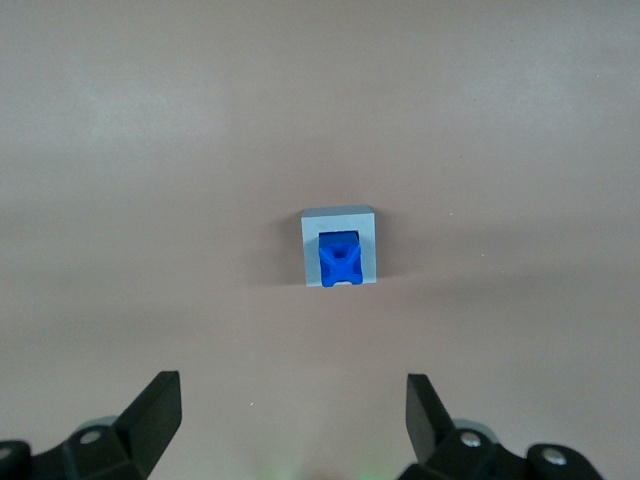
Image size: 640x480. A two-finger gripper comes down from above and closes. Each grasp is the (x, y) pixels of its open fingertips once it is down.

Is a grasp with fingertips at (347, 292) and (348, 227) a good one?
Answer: Yes

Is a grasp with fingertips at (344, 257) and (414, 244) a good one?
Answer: No

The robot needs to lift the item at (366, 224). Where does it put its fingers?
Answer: [[303, 275], [377, 250]]

